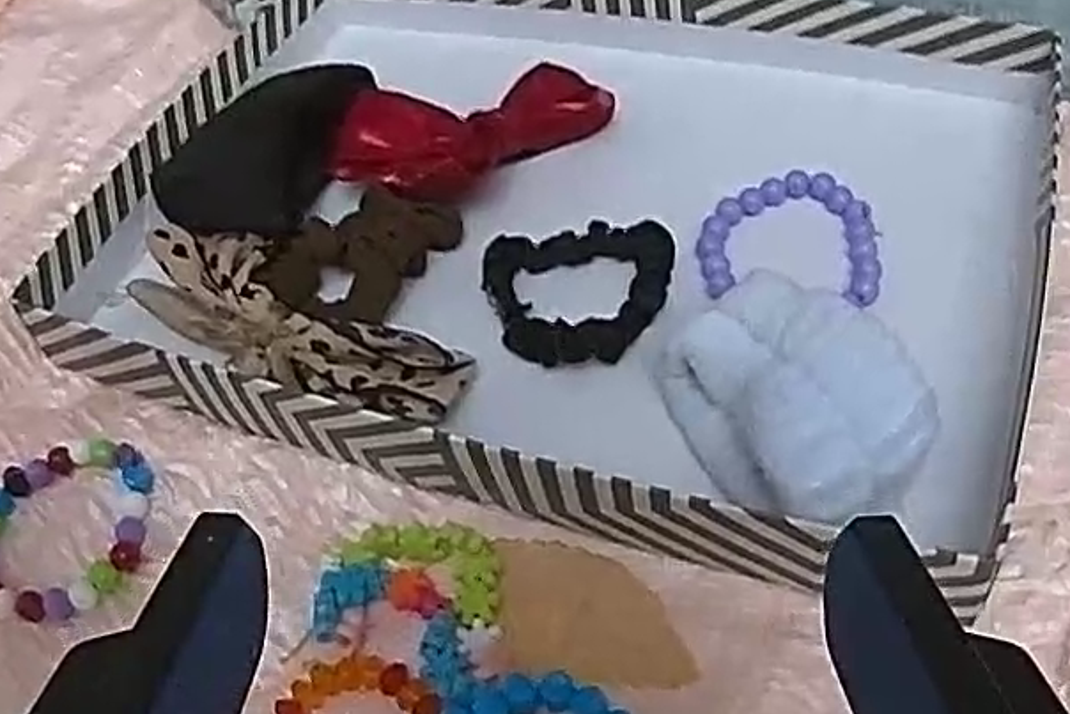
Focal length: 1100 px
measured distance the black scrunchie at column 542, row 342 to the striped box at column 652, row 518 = 84 mm
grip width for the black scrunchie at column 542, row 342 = 58 mm
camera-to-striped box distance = 270 mm
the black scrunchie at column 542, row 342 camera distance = 339 mm
